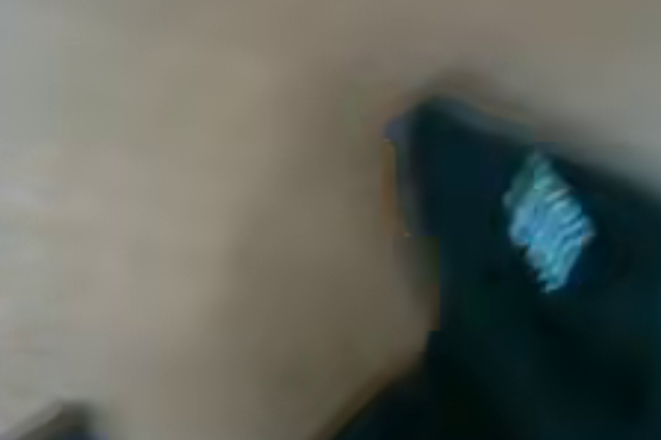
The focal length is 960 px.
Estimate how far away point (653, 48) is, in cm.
32.6
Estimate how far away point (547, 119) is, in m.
0.308
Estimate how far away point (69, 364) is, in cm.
24.8
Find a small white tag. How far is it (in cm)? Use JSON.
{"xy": [547, 217], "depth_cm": 30.6}
